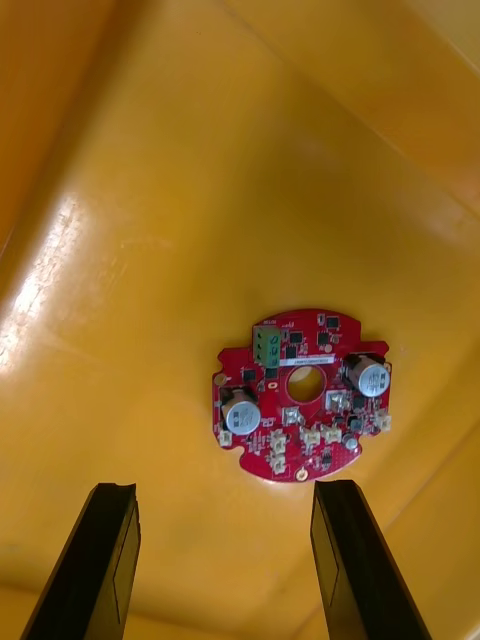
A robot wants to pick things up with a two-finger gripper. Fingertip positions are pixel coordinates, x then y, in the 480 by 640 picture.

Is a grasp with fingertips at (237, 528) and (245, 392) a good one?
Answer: No

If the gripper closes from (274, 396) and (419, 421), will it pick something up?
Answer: No

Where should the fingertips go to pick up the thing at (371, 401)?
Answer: [[209, 367], [294, 484]]

